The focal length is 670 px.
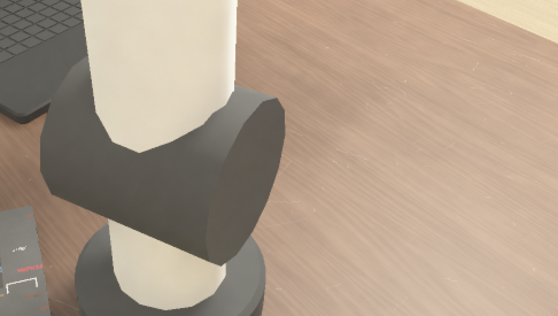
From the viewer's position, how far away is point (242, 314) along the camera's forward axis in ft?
1.331

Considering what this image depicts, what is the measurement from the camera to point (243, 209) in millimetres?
364

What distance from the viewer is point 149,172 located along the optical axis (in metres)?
0.322

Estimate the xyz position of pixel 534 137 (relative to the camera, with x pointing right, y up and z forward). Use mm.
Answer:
(229, 19, 631)

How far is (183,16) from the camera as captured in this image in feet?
0.916

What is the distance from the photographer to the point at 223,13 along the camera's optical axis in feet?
0.966

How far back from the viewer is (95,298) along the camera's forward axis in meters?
0.402

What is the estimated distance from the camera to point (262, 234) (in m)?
0.506

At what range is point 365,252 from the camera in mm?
502

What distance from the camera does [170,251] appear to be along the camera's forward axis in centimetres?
36.9
